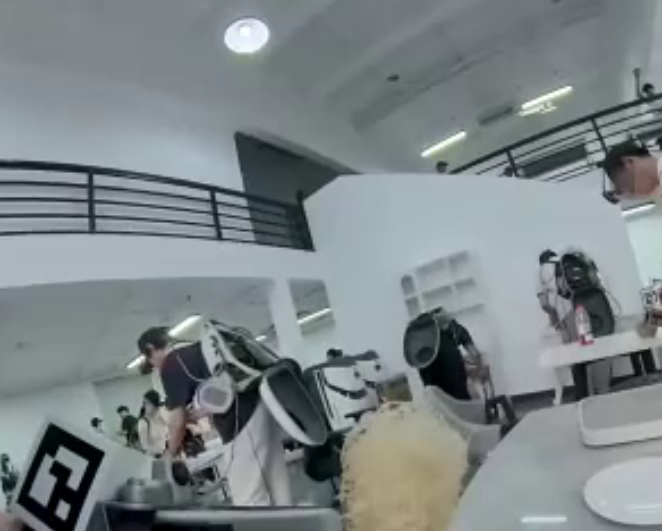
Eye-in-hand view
measured depth of the surface at (218, 343) (m): 1.59
measured depth of the surface at (581, 214) (m): 3.14
measured depth of the surface at (187, 157) (m): 4.69
measured depth of the surface at (293, 182) (m): 6.06
measured depth of the surface at (563, 105) (m): 4.74
measured depth of the surface at (357, 228) (m): 5.08
est. distance the surface at (293, 182) to the surface at (230, 205) (m): 1.53
camera depth of the surface at (230, 205) (m): 4.83
